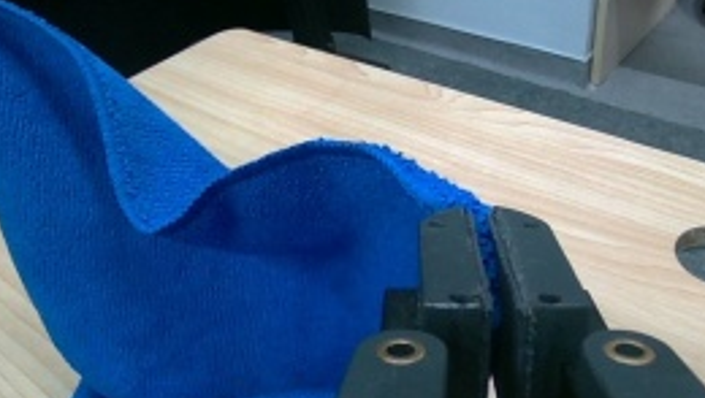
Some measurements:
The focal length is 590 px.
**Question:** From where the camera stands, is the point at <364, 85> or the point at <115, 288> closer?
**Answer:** point at <115, 288>

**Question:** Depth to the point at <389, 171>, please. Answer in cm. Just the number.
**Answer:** 12.5

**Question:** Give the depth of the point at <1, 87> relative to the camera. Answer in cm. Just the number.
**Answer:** 21.2

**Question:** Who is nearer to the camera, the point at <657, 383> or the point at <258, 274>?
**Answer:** point at <657, 383>

